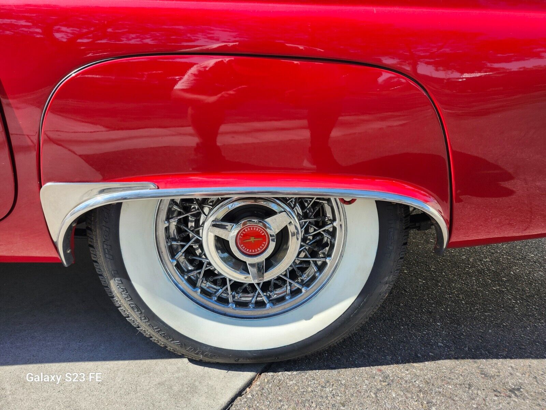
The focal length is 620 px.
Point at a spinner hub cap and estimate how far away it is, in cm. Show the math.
Position in the image: (250, 251)
Edge pixels: (159, 251), (342, 248)
Apparent span = √((342 - 159)² + (251 - 248)²) = 183 px
Actual span ≈ 40.5 cm
Distance from the camera = focal length · actual span / apparent span = 620 · 40.5 / 183 = 137.2 cm
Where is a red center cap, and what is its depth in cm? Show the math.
Position in the image: (252, 239)
Edge pixels: (235, 242), (269, 237)
Apparent span = √((269 - 235)² + (242 - 237)²) = 34 px
Actual span ≈ 7.2 cm
Distance from the camera = focal length · actual span / apparent span = 620 · 7.2 / 34 = 131.3 cm
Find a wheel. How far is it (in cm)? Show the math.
Position in the image: (247, 272)
Edge pixels: (98, 272), (397, 269)
Apparent span = √((397 - 98)² + (272 - 269)²) = 299 px
Actual span ≈ 66.2 cm
Distance from the camera = focal length · actual span / apparent span = 620 · 66.2 / 299 = 137.3 cm
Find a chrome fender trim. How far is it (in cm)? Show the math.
Position in the image: (102, 195)
Edge pixels: (43, 205), (430, 205)
Apparent span = 430 - 43 = 387 px
Actual span ≈ 75.4 cm
Distance from the camera = focal length · actual span / apparent span = 620 · 75.4 / 387 = 120.8 cm
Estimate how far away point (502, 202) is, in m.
1.28
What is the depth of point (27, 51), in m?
1.13
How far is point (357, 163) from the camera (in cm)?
121.4
